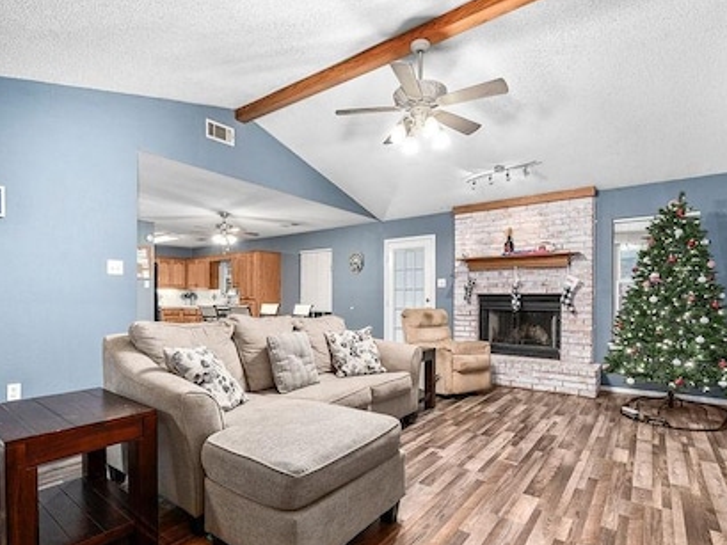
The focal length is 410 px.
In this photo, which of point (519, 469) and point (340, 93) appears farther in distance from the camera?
point (340, 93)

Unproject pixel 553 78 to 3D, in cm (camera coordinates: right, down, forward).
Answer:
(152, -155, 344)

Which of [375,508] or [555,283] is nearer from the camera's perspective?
[375,508]

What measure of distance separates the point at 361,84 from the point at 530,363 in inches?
142

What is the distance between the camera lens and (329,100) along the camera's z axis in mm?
4020

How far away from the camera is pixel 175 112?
12.4 ft

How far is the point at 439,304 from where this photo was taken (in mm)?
6144

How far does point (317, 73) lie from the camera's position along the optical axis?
11.6ft

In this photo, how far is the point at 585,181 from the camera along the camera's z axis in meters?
4.88

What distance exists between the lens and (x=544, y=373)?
4800mm

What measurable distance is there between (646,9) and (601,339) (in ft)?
11.2

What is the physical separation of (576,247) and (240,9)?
4.29 meters

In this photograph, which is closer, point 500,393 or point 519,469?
point 519,469

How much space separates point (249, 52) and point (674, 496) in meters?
3.90

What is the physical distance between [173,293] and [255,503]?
8574 mm

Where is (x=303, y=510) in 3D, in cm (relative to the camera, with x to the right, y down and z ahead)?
(-23, 87, 144)

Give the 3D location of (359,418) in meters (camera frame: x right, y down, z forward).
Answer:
(-0.02, 0.69, 1.90)

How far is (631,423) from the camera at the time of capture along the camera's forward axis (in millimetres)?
3586

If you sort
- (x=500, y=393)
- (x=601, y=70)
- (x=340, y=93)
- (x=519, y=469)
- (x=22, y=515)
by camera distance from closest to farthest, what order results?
(x=22, y=515)
(x=519, y=469)
(x=601, y=70)
(x=340, y=93)
(x=500, y=393)

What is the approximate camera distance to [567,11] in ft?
9.03

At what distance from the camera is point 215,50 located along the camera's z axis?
2.94 m

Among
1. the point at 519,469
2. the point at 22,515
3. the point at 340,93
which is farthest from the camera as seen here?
the point at 340,93

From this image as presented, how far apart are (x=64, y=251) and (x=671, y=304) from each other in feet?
17.1
